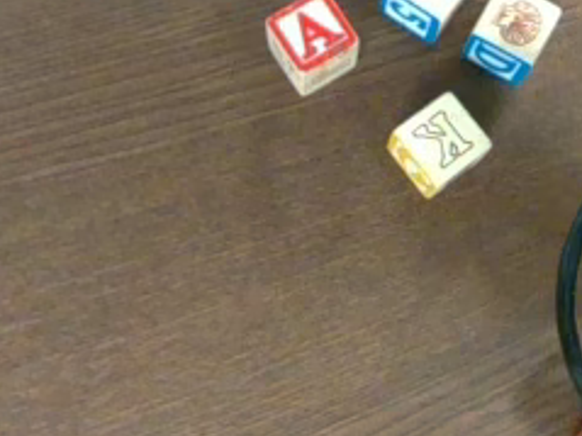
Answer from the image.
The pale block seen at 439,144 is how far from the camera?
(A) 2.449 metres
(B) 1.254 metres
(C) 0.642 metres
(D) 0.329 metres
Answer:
D
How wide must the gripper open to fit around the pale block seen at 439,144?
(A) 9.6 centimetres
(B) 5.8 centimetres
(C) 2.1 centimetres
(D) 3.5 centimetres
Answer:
D
